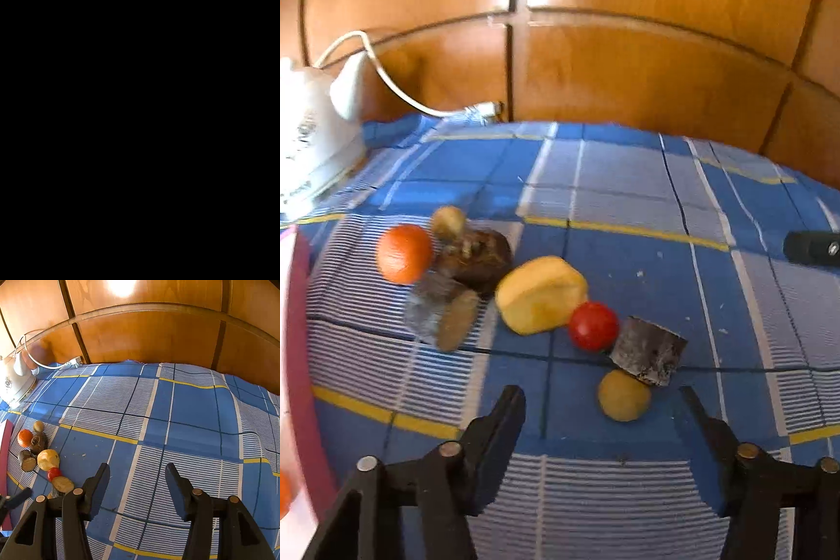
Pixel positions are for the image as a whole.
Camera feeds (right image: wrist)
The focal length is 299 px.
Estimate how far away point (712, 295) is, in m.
0.19
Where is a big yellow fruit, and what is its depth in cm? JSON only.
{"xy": [542, 295], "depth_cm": 15.1}
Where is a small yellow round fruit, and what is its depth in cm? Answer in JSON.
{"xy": [624, 395], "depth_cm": 12.8}
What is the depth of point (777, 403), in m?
0.15
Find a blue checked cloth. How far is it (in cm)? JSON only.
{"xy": [629, 202], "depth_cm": 23.9}
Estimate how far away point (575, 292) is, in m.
0.15
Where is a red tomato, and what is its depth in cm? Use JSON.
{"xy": [594, 326], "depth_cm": 14.7}
